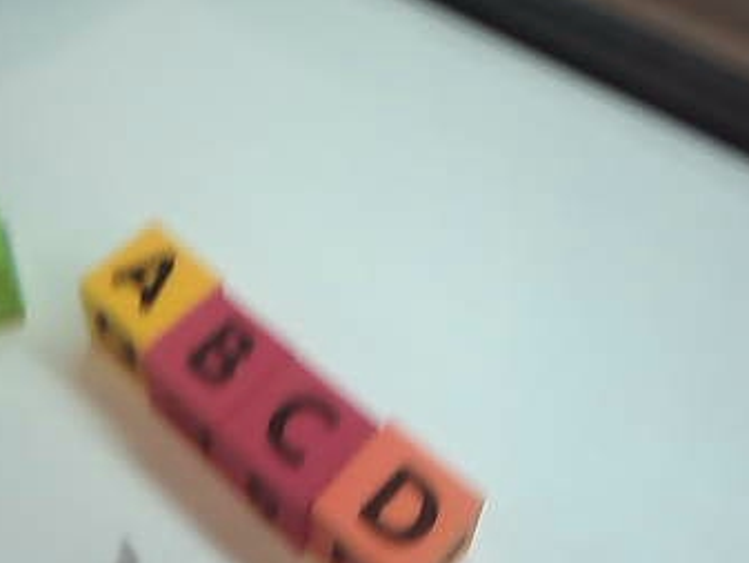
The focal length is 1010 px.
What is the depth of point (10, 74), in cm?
63.2
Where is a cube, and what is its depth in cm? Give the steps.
Pixel: (152, 283)
Edges: (96, 340), (186, 247)
Span in pixels = sqrt((186 - 96)^2 + (340 - 247)^2) = 129 px
Actual span: about 6.4 cm
Depth = focal length * actual span / span in pixels = 1010 * 6.4 / 129 = 50.1 cm
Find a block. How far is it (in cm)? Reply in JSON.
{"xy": [394, 519], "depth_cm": 40.1}
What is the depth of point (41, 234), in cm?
55.6
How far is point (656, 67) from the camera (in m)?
0.615
